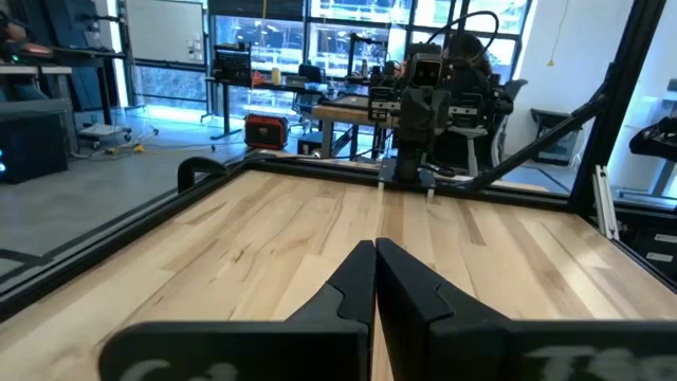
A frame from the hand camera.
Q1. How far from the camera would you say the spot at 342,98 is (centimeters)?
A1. 237.9 cm

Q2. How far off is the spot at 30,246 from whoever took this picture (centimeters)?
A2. 200.9 cm

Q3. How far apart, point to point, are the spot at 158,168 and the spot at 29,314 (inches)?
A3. 141.4 in

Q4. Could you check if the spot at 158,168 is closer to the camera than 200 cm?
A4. No

